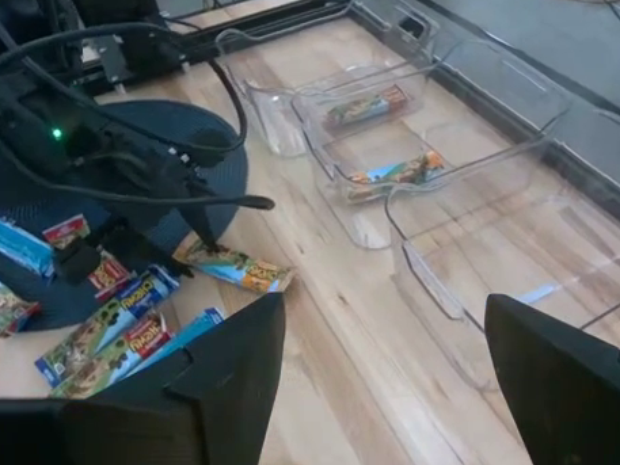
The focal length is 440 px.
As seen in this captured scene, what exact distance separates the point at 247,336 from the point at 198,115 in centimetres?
61.6

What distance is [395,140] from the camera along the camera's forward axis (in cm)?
56.9

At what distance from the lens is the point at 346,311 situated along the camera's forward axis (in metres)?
0.42

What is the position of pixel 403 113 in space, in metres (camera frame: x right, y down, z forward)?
(0.130, -0.166, 0.603)

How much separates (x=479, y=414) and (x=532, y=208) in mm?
243

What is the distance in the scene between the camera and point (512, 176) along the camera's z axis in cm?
48.6

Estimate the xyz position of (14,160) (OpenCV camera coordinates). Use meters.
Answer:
(-0.188, -0.046, 0.295)

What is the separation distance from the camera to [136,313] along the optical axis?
1.401 feet

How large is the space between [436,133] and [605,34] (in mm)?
2491

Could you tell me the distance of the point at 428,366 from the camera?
37.5 cm

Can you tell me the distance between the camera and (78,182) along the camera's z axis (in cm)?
34.7

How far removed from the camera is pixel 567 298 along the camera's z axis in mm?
398

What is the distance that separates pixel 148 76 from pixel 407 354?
60.2 cm

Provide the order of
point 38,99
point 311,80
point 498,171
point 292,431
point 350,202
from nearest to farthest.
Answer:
point 38,99, point 292,431, point 498,171, point 350,202, point 311,80

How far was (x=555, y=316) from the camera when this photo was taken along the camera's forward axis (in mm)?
389

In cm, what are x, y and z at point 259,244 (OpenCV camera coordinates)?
(-5.3, 1.3, 48.5)

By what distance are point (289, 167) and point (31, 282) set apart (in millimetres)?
306

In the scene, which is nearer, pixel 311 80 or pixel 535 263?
pixel 535 263

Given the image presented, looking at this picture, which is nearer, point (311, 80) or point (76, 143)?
point (76, 143)

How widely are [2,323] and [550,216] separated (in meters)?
0.56

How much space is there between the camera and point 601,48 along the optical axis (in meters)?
2.24

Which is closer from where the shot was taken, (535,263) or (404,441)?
(404,441)

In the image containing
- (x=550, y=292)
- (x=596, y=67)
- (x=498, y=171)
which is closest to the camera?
(x=550, y=292)
